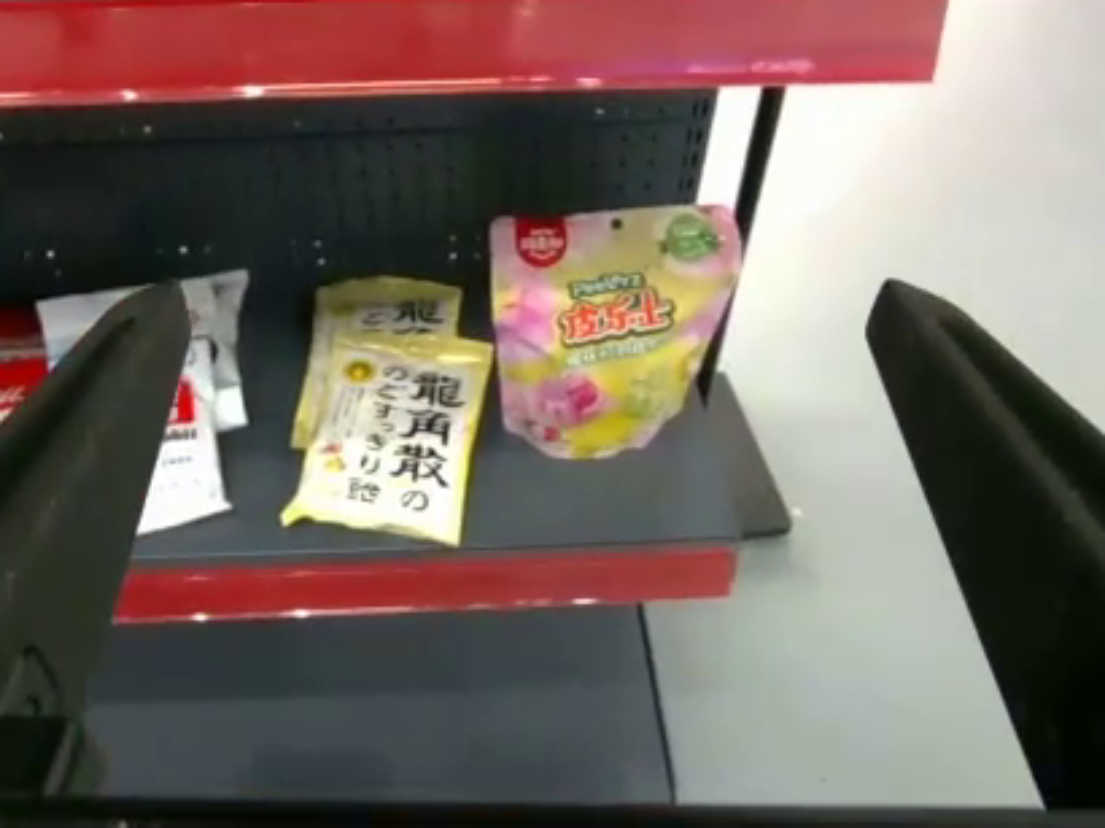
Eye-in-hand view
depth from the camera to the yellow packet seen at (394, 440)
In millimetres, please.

670

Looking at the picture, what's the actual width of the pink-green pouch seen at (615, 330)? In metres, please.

0.163

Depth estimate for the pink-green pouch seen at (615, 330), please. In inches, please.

24.3

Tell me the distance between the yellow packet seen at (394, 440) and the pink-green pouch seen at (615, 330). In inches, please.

7.3

